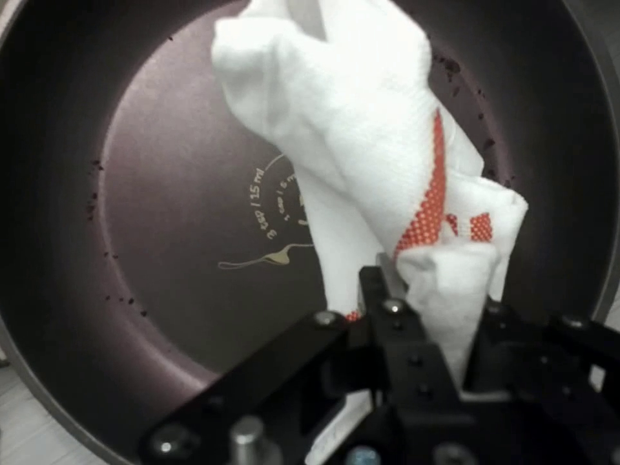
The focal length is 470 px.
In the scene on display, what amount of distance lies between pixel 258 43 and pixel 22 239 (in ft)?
0.602

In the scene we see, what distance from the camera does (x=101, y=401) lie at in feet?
0.811

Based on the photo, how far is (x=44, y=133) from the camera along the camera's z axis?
0.833ft

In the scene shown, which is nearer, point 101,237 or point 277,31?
point 277,31

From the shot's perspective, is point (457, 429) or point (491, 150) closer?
point (457, 429)

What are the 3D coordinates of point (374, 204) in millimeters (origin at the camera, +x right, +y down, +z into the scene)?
(20, -9, 146)

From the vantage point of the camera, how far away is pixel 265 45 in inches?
5.47

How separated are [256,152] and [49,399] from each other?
6.39 inches

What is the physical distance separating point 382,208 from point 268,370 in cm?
6.6

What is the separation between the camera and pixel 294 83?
0.467 ft

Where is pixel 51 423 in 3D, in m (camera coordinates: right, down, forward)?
(-0.154, 0.114, 0.288)

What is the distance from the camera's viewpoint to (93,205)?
0.905 ft

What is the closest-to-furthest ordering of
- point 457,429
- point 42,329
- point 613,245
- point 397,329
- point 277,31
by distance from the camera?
1. point 457,429
2. point 397,329
3. point 277,31
4. point 613,245
5. point 42,329

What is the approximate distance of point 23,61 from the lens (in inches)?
8.99

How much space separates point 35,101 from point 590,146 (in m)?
0.275

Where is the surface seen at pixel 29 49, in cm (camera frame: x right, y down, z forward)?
(-13.2, -8.6, 22.8)

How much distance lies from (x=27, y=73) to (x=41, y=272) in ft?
0.330

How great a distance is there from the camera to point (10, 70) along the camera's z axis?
225 millimetres

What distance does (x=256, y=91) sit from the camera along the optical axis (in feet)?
0.488

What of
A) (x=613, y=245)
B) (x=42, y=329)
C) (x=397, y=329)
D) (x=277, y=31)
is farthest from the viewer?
(x=42, y=329)

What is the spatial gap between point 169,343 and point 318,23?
0.203m

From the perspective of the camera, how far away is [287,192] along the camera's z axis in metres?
0.273
